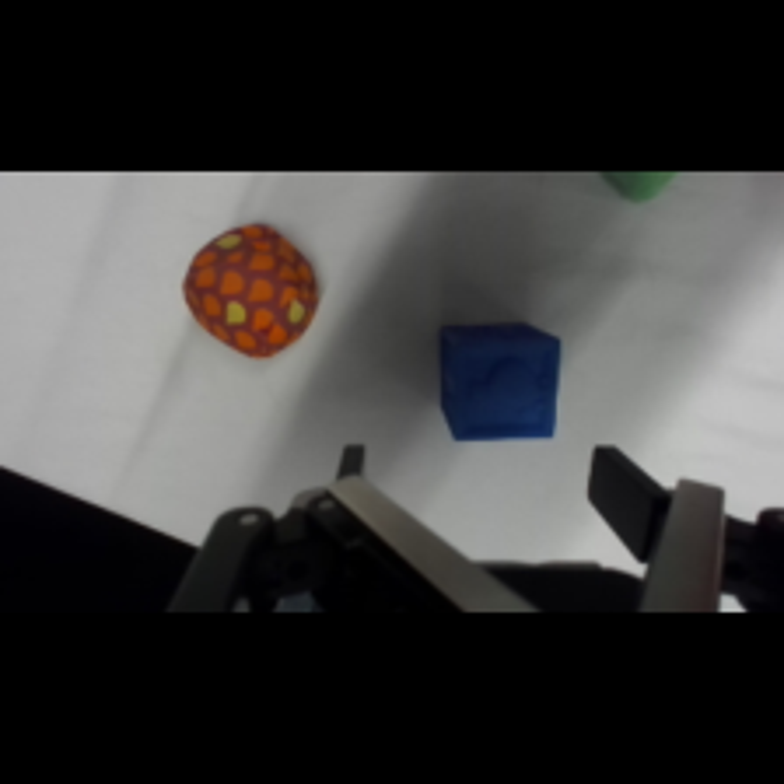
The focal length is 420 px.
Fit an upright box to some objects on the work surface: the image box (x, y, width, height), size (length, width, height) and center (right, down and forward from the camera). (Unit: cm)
orange patterned ball: [182, 224, 136, 133], [6.0, 5.9, 5.5], [-7.1, -5.5, 23.1] cm
blue cube block: [441, 326, 119, 115], [5.9, 5.8, 5.3], [5.9, -1.0, 25.1] cm

